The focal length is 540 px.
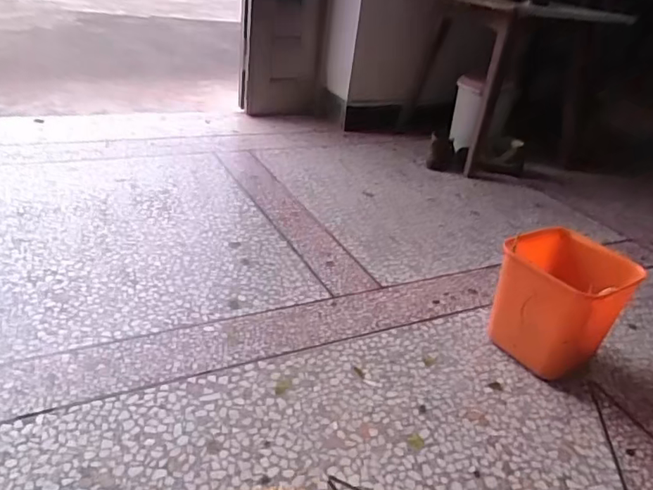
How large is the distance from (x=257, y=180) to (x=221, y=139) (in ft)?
1.298

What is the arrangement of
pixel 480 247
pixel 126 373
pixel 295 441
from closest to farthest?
pixel 295 441, pixel 126 373, pixel 480 247

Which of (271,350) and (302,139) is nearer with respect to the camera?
(271,350)

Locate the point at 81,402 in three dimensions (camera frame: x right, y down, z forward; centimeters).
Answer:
(-43.0, 27.6, 95.2)

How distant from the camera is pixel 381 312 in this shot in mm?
1296

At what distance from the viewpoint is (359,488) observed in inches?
33.98

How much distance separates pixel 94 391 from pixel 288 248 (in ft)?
2.231

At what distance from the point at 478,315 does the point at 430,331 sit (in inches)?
6.36

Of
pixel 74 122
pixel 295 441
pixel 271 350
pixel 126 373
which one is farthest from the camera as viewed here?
pixel 74 122

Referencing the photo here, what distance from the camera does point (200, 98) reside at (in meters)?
2.683

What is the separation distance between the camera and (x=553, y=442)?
1.005 metres

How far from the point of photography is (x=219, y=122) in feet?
7.661

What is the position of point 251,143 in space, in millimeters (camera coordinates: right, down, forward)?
(-301, -408, 2175)

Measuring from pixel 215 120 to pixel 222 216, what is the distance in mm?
892

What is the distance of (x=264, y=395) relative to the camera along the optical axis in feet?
3.350

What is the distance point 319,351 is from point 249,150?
116.3 centimetres

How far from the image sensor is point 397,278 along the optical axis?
4.746 feet

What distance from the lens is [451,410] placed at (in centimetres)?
104.4

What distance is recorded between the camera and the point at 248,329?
1.189 m

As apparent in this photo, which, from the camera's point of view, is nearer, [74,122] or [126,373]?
[126,373]

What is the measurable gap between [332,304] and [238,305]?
0.224 metres

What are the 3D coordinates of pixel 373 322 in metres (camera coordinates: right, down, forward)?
(0.109, 0.179, 1.263)

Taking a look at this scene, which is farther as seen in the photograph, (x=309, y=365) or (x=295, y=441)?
(x=309, y=365)
